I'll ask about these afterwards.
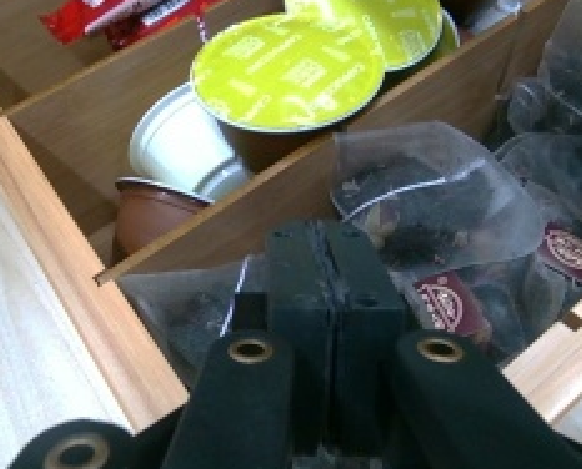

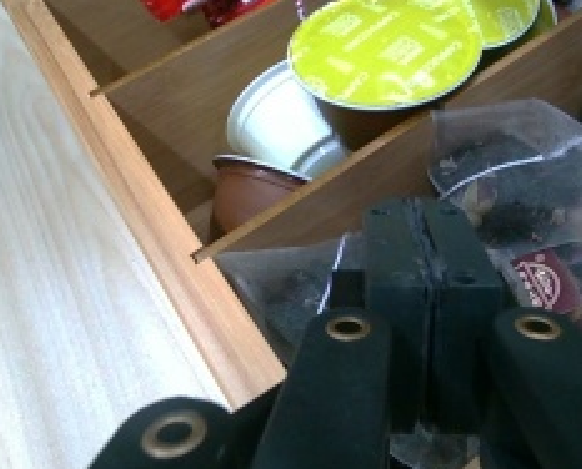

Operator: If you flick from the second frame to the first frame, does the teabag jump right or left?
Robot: left
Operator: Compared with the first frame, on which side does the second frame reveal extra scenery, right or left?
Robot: left
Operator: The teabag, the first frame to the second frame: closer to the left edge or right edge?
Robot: right edge
